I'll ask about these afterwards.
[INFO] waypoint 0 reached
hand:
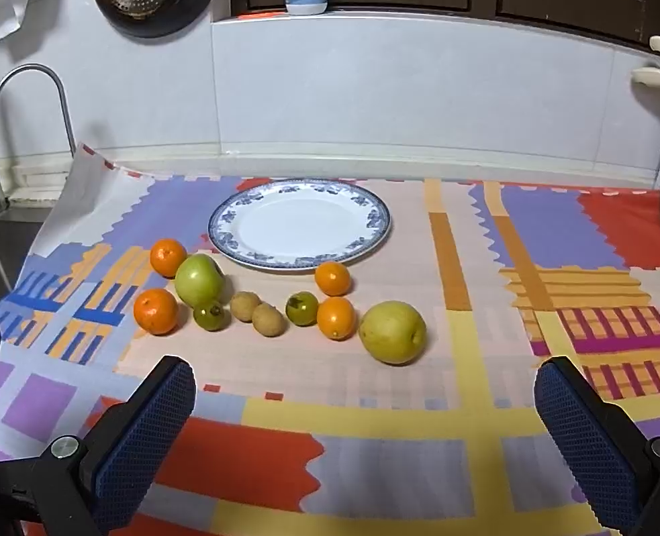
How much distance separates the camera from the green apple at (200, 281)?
34.8 cm
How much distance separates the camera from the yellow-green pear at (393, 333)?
29.2 cm
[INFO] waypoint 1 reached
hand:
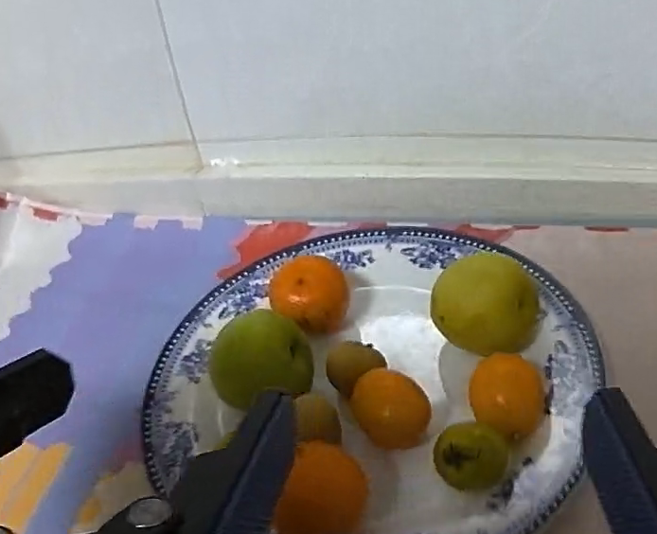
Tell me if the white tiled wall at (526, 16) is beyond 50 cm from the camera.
no
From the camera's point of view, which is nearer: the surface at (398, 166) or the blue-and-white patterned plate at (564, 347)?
the blue-and-white patterned plate at (564, 347)
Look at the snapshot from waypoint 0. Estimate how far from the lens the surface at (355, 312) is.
36.5 cm
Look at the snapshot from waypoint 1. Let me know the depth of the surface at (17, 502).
24.9 cm
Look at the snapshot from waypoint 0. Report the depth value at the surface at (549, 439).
24.1 cm
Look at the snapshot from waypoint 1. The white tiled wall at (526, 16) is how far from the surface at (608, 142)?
8.7 cm
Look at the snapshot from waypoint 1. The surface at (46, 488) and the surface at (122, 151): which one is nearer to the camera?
the surface at (46, 488)
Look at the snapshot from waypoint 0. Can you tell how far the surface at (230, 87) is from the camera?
53.8 cm
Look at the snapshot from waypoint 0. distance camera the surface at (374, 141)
56.1 cm
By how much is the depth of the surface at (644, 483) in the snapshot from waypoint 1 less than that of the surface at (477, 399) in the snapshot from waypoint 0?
20.3 cm
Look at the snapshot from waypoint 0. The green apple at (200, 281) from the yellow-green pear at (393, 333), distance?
17.1 cm
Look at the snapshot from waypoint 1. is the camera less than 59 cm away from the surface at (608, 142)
yes
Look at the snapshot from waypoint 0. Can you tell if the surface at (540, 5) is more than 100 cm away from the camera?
no
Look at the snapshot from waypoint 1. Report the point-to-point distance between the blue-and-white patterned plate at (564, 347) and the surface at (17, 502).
28.1 cm
